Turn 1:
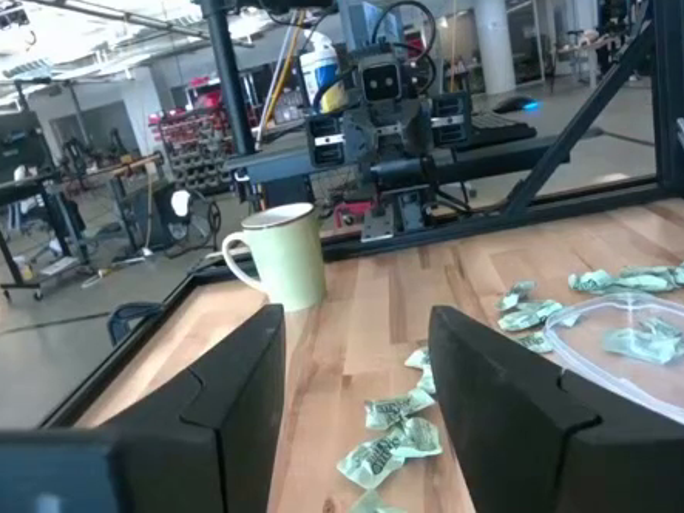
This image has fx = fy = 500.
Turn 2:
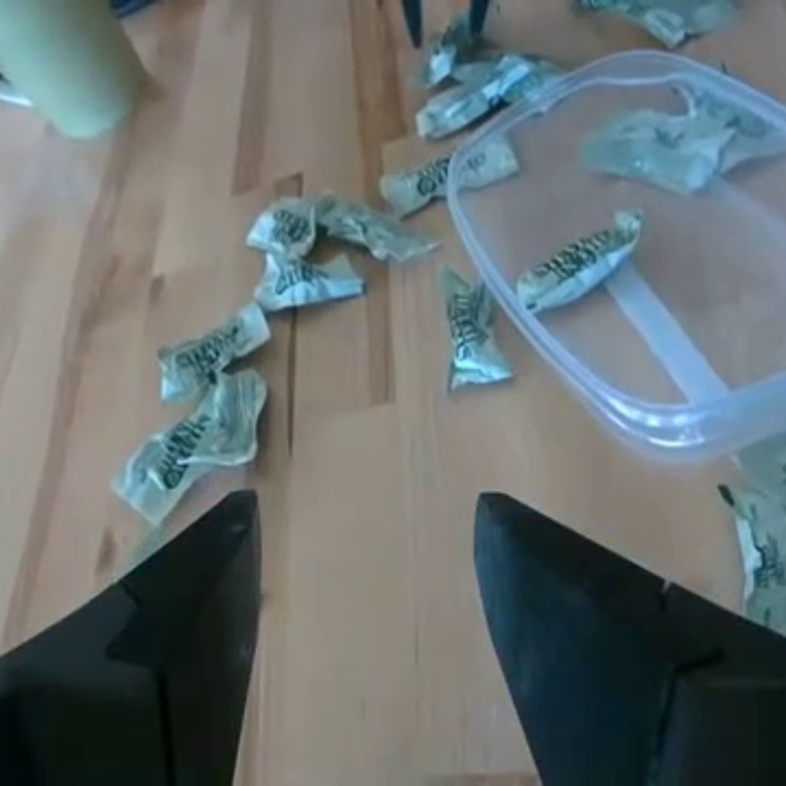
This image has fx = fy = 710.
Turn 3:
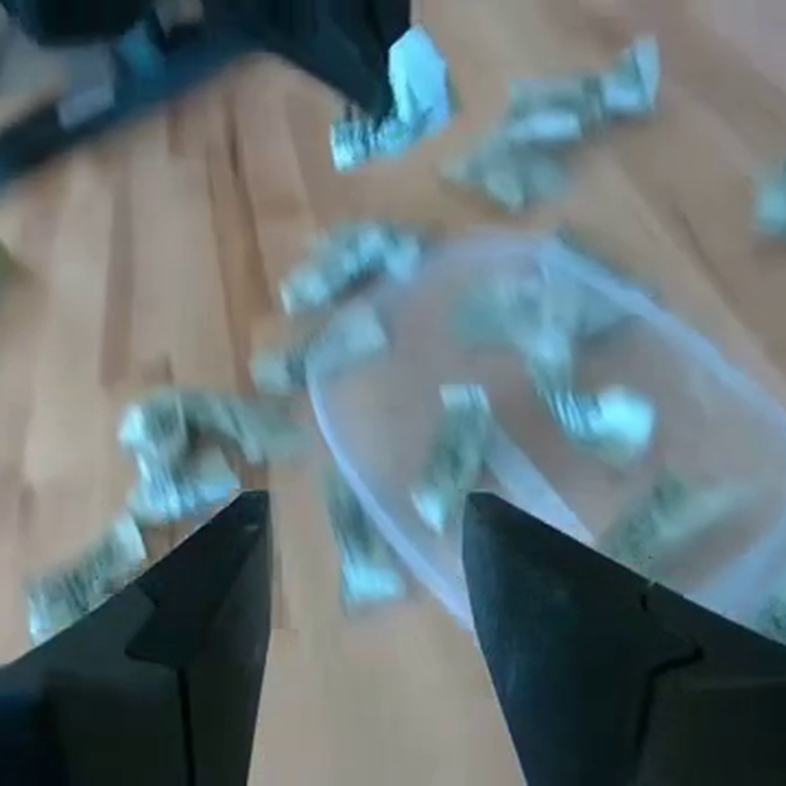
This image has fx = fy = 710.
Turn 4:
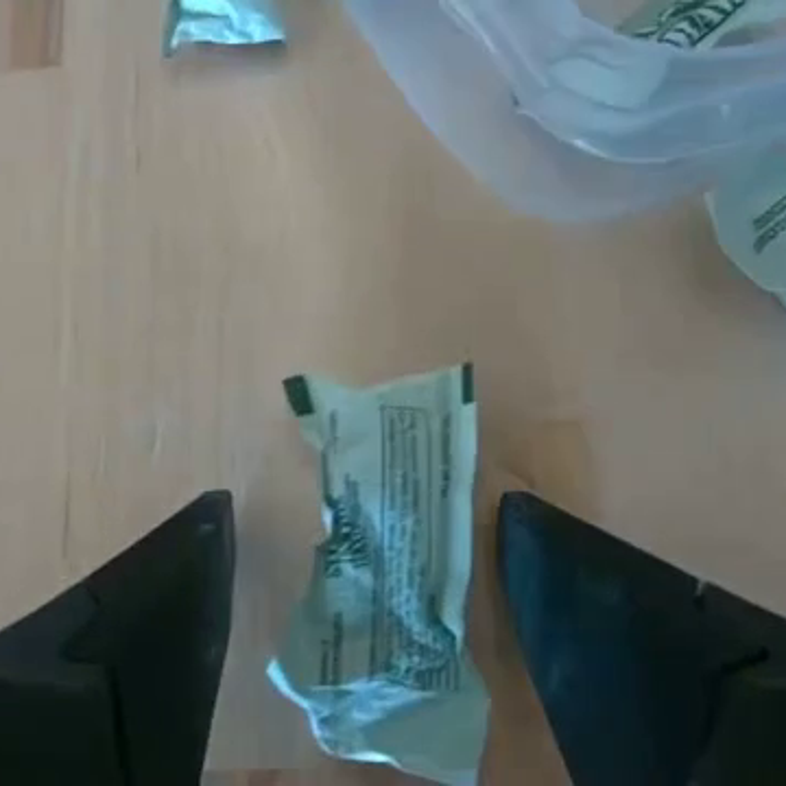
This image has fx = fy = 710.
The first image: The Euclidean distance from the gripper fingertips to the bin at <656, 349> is 11.5 in.
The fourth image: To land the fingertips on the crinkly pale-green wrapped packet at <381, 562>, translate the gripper 0.0 in right, 0.0 in down and 0.4 in back.
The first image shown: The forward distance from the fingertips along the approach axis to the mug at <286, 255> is 13.9 in.
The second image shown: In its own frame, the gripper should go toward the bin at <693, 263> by 4.9 in right and 0.7 in up.
